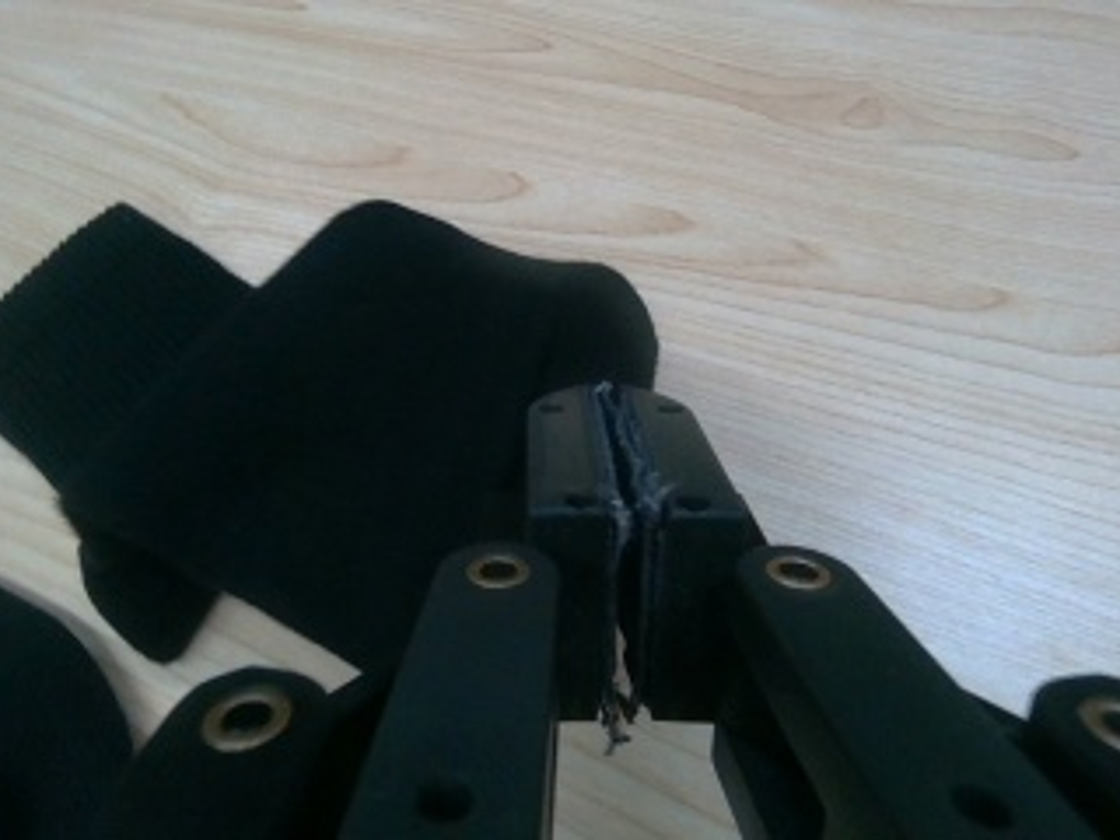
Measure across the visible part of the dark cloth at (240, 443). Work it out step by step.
True size ≈ 12.8 cm
Edges: (84, 563), (495, 248)
Size in pixels = √((495 - 84)² + (563 - 248)²) = 518 px
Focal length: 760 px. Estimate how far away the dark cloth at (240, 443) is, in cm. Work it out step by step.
Depth = focal length × true size / size in pixels = 760 × 12.8 / 518 = 18.8 cm
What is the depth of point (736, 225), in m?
0.21
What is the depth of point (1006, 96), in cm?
22.8
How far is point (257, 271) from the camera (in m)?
0.22
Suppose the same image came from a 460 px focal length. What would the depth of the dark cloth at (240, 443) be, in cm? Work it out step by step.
Depth = focal length × true size / size in pixels = 460 × 12.8 / 518 = 11.4 cm
